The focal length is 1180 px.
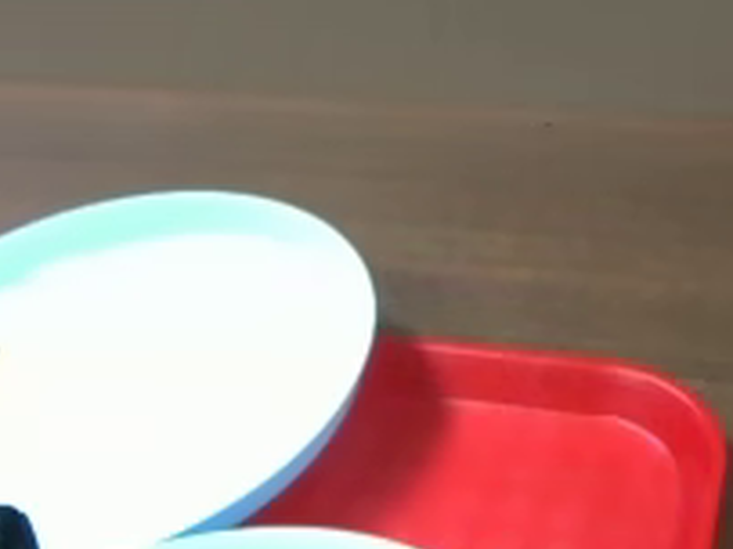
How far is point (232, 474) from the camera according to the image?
397mm

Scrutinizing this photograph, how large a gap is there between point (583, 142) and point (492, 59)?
7.3 centimetres

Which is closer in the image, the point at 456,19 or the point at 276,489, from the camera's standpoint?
the point at 276,489

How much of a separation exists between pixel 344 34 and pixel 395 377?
276 mm

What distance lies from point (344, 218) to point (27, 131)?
0.751ft

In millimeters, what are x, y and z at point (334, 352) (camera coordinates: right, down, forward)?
(-9, 26, 419)

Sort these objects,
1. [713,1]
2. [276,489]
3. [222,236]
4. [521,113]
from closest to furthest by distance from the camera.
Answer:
[276,489] → [222,236] → [713,1] → [521,113]

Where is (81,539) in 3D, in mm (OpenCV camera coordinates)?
(-83, 79, 390)

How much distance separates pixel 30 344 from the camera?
18.47 inches

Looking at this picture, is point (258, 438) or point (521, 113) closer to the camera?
point (258, 438)

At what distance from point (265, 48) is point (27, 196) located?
0.15 metres

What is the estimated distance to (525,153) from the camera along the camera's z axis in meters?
0.59

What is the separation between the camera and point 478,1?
2.018 feet

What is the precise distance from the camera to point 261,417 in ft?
1.37

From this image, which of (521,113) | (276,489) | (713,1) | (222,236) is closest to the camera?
(276,489)

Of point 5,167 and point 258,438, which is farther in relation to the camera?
point 5,167

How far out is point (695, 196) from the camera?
1.744 feet

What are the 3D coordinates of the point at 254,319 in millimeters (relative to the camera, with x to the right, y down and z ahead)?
(-39, 16, 458)

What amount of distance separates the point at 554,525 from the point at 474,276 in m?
0.15

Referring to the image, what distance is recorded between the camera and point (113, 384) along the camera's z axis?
1.478 ft

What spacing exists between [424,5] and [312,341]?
0.26 metres

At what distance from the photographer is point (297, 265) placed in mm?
461

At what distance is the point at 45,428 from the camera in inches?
17.27
